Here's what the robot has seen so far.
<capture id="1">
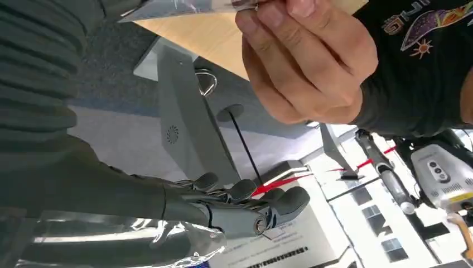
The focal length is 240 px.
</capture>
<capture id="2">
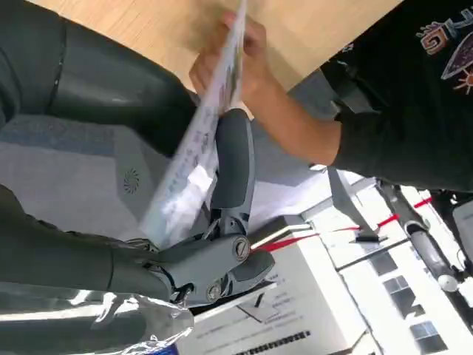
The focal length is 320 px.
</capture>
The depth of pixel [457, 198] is 1.64 meters.
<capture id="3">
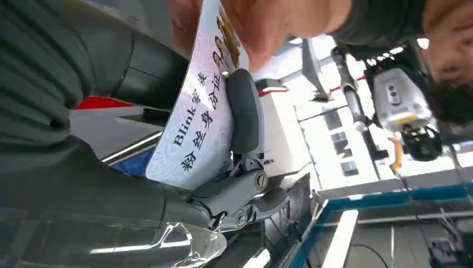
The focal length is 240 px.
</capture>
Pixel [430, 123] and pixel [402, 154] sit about 0.26 meters from each other.
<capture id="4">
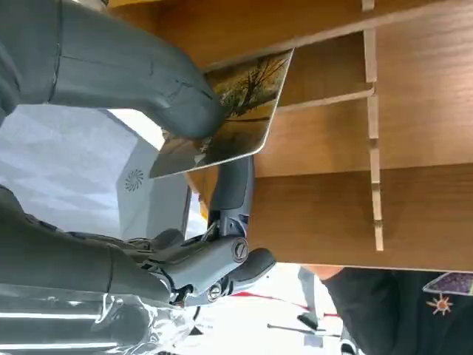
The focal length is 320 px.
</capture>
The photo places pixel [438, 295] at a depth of 0.75 meters.
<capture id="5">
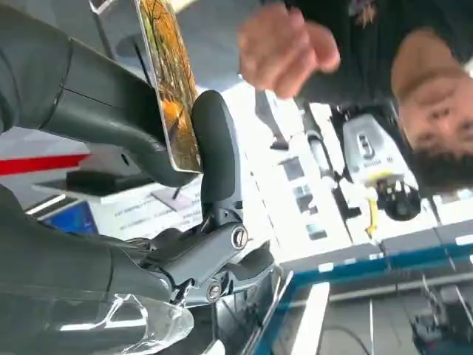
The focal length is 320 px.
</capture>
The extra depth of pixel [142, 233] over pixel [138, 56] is 3.10 meters.
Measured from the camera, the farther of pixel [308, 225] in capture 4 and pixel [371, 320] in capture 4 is pixel [371, 320] in capture 4.
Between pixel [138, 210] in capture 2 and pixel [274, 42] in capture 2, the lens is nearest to pixel [274, 42] in capture 2.
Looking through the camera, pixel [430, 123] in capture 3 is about 1.55 meters away.
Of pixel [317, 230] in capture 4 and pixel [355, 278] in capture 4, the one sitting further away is pixel [355, 278] in capture 4.
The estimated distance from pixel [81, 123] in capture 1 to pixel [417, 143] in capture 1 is 2.26 meters.
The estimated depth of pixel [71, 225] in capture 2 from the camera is 2.44 meters.
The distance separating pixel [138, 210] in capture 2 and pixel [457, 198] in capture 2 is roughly 1.51 meters.
